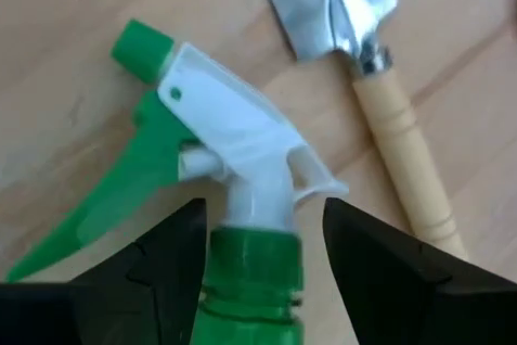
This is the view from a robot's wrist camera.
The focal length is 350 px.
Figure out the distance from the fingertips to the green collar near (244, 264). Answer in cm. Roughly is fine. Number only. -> 2
